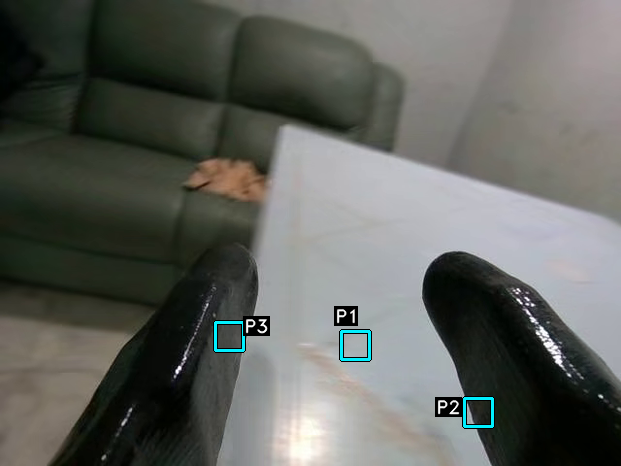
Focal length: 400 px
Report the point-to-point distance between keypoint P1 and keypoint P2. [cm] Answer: 18.5
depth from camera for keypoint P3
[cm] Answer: 7.6
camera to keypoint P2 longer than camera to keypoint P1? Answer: No
